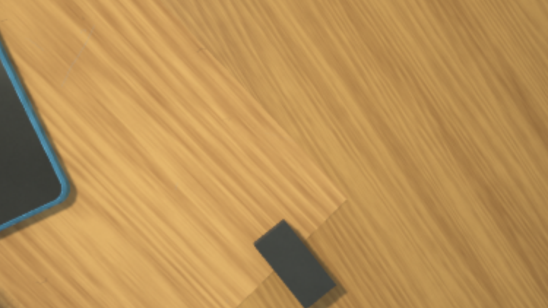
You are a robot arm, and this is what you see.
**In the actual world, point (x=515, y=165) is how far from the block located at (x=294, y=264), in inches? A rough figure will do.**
approx. 6 inches

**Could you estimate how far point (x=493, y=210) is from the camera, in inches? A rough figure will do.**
approx. 10 inches

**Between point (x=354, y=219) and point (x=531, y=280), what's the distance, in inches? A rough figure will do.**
approx. 5 inches

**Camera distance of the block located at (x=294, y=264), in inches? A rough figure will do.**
approx. 9 inches

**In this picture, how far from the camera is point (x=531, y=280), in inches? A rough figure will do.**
approx. 10 inches

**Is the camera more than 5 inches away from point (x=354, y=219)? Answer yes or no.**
yes

